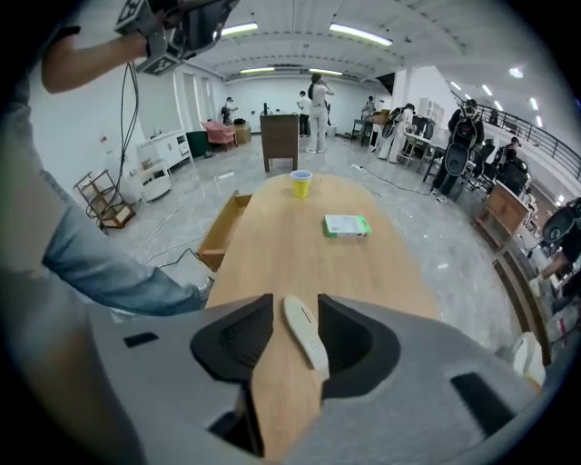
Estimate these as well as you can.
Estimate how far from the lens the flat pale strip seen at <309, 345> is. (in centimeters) The depth is 17.1 centimeters.
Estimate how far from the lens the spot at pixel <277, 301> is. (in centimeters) 23.6 centimeters from the camera.
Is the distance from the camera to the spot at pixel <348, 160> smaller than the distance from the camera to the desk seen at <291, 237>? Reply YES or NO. NO
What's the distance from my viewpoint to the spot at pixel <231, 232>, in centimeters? The depth is 54.1 centimeters.
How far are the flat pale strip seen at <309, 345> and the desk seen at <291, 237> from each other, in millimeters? 241 millimeters
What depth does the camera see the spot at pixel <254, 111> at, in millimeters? Estimated at 4801 millimeters.
